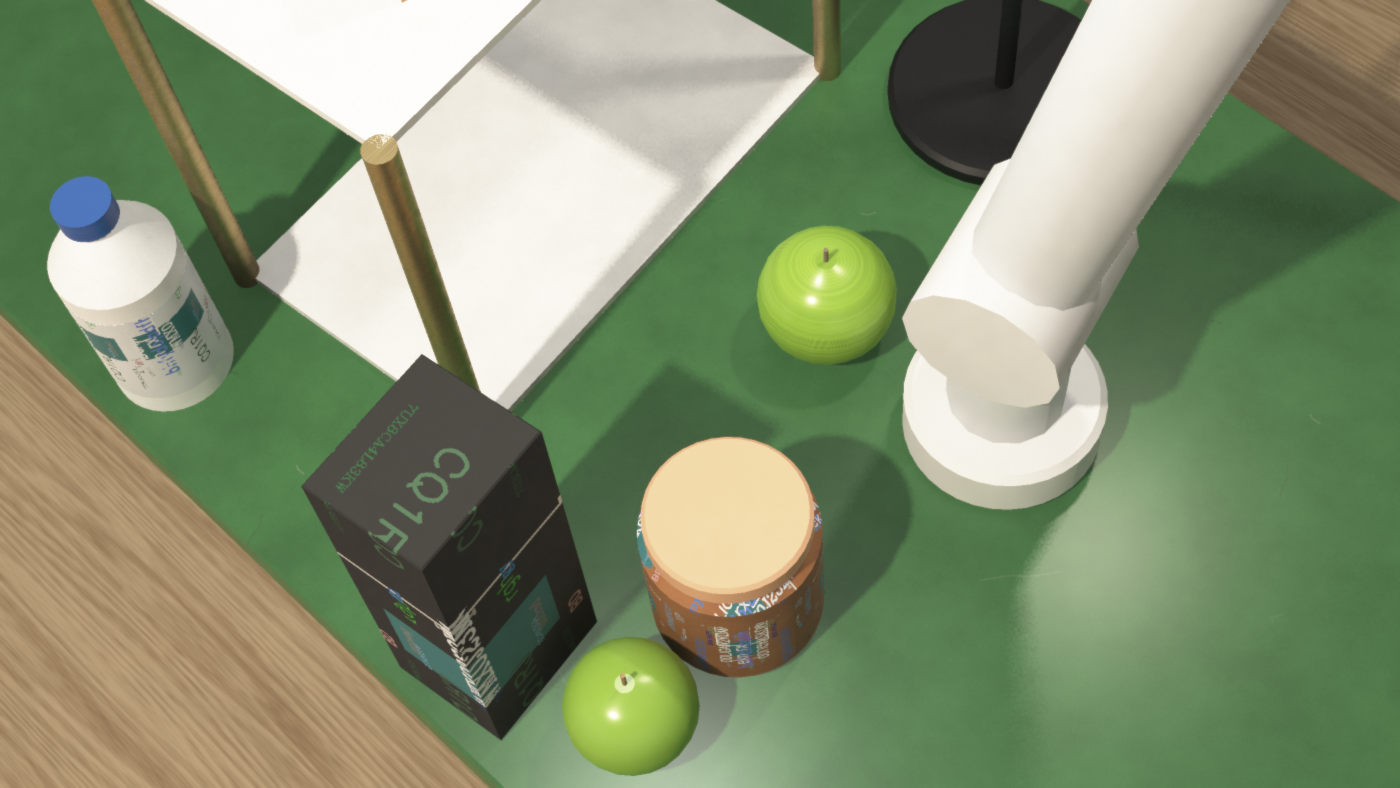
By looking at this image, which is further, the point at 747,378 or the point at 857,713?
the point at 747,378

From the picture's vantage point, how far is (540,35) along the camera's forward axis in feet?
3.857

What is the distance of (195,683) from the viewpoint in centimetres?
181.7

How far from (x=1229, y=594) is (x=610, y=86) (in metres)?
0.456

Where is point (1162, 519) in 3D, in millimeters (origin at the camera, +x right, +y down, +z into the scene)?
(235, 64, 1002)

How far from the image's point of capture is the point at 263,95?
3.853 feet

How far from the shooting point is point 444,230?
1.112 metres

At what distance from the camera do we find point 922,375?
1.012 meters

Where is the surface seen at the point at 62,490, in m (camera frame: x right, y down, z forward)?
(-0.622, 0.094, 1.925)

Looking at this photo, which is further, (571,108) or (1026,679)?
(571,108)

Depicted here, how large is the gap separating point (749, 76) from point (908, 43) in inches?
3.70

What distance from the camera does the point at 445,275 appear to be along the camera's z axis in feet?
3.599

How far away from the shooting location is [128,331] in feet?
3.279

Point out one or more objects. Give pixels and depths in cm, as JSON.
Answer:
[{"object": "jar", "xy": [732, 556], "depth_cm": 89.5}]

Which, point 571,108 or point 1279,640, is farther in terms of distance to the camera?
point 571,108

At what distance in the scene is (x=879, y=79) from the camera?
1.149 meters

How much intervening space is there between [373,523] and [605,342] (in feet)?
0.978

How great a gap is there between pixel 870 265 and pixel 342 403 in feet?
0.968
